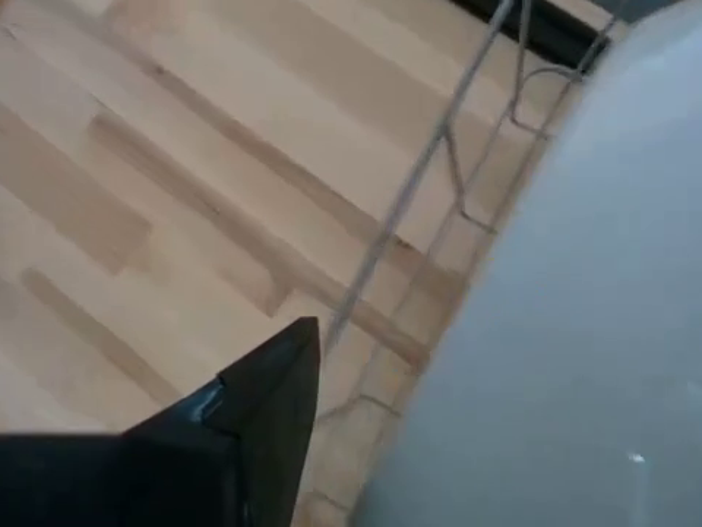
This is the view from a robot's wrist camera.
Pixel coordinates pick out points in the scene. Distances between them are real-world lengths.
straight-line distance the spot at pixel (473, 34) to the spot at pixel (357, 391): 23.3 cm
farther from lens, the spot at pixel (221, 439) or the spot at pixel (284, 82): The spot at pixel (284, 82)
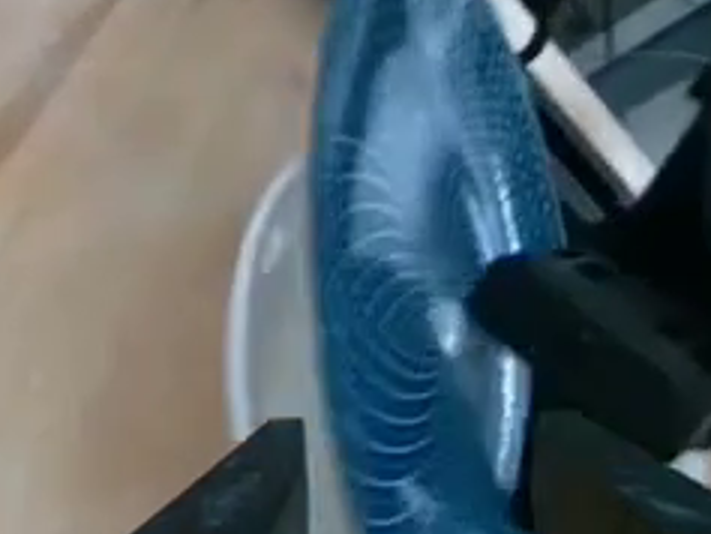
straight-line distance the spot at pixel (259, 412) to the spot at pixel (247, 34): 14.6 cm
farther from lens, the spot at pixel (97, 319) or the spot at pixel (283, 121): The spot at pixel (283, 121)
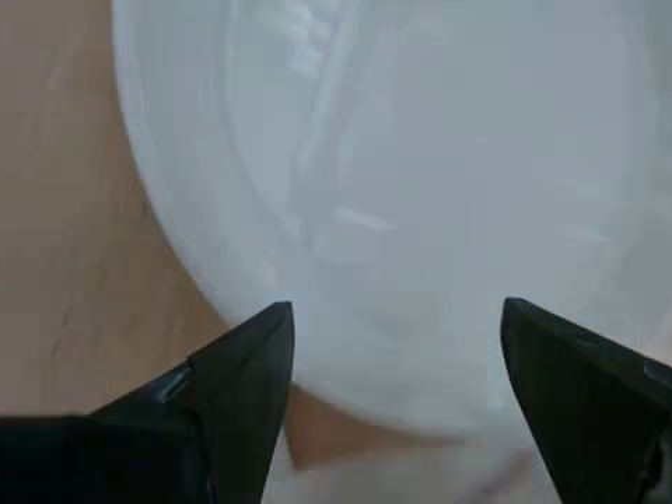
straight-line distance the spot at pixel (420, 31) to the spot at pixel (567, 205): 9.5 cm
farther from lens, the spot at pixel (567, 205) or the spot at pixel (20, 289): The spot at pixel (567, 205)
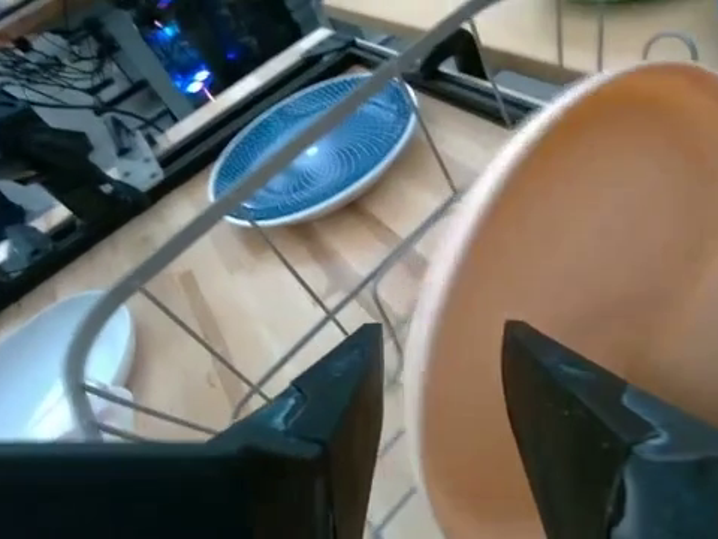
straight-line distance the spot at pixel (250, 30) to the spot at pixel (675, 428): 259.1 cm
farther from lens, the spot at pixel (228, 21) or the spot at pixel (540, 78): The spot at pixel (228, 21)
